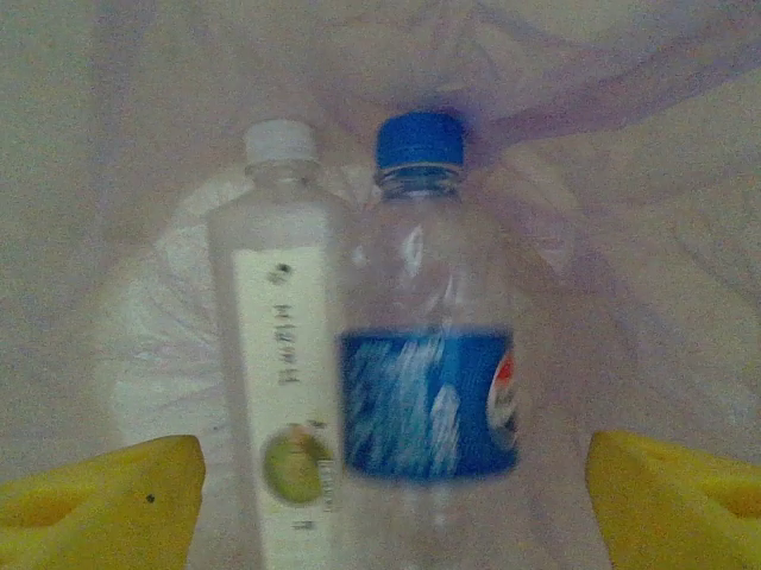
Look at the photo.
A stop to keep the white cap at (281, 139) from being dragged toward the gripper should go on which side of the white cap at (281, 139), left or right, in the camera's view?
Right
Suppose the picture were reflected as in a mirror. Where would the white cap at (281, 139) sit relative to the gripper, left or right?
Right
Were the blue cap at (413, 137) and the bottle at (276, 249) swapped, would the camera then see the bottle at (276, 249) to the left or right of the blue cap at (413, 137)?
Right
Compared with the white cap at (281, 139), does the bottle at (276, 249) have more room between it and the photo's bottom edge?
No
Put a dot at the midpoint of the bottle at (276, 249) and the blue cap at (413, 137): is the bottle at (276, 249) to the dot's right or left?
Left
